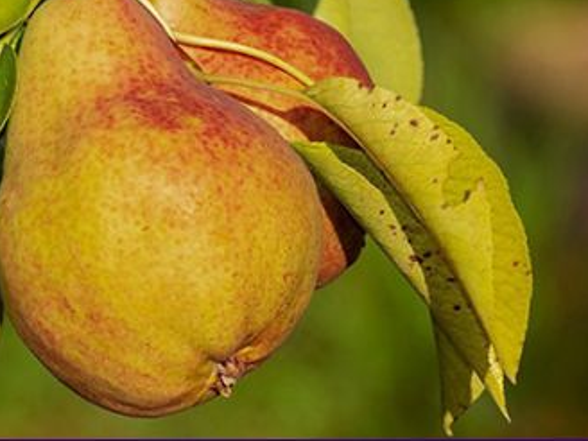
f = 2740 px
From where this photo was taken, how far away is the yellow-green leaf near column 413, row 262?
25.5 in
